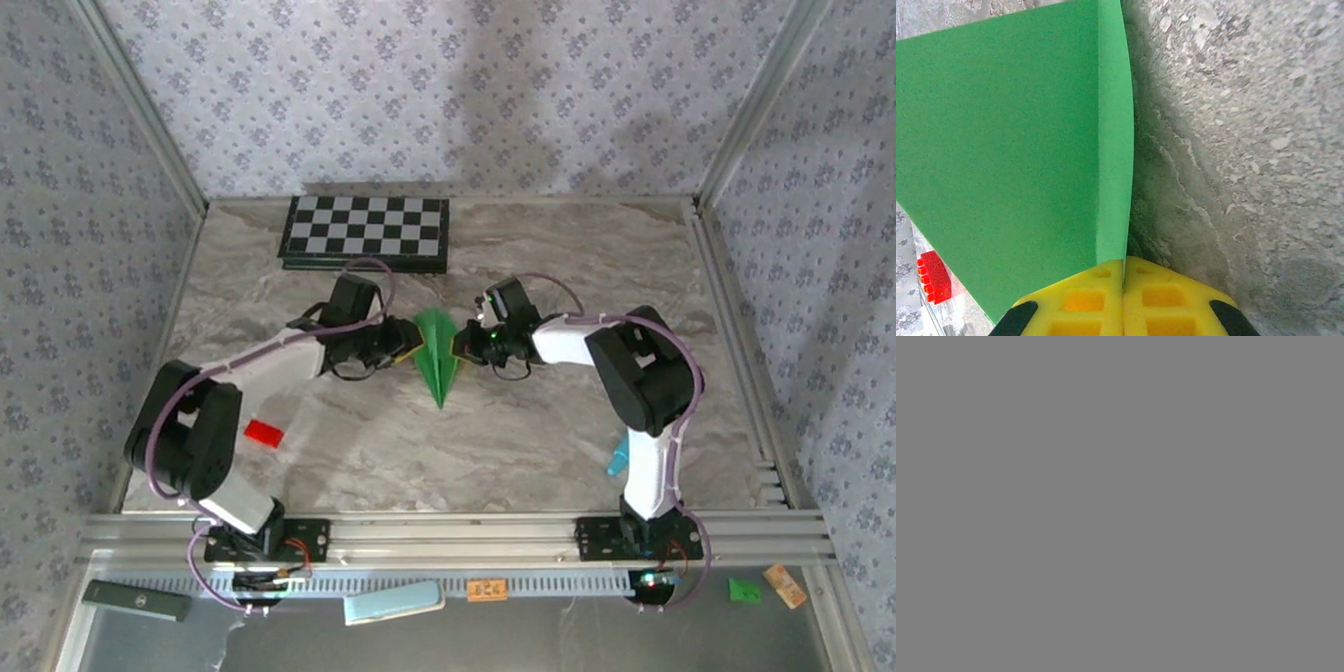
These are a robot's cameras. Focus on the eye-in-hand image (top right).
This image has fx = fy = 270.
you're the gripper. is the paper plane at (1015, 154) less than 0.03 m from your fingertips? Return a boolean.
False
